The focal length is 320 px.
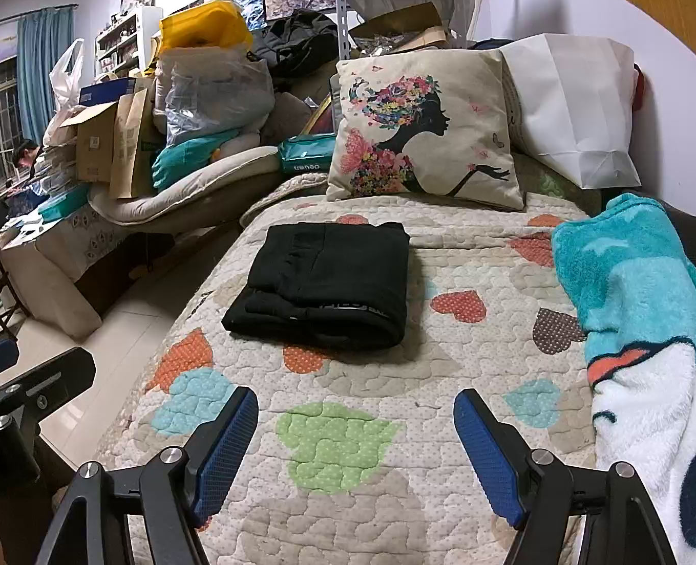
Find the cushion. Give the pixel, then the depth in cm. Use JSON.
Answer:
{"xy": [425, 128], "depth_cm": 51.3}

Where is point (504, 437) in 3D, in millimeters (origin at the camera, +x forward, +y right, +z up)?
(75, 46, -44)

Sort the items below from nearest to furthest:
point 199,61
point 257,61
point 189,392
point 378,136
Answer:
point 189,392, point 378,136, point 199,61, point 257,61

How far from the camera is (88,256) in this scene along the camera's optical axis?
3.027ft

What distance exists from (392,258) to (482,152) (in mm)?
325

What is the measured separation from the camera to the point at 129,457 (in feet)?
0.671

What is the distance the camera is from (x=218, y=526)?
16.0 centimetres

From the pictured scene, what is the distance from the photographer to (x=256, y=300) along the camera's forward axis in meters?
0.311

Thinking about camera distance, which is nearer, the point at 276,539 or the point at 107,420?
the point at 276,539

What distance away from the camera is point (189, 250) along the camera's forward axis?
1337 mm

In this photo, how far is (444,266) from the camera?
40.5 centimetres

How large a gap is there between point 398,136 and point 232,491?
576 mm

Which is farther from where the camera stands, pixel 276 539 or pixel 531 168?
pixel 531 168

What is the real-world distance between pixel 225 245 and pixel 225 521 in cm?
131.1

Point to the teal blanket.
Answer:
(640, 287)

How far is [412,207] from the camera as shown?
1.809 ft

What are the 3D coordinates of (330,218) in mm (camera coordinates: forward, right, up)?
(547, -31, 112)

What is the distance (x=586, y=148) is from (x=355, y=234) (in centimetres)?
48.3

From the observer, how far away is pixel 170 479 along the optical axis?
0.190 ft
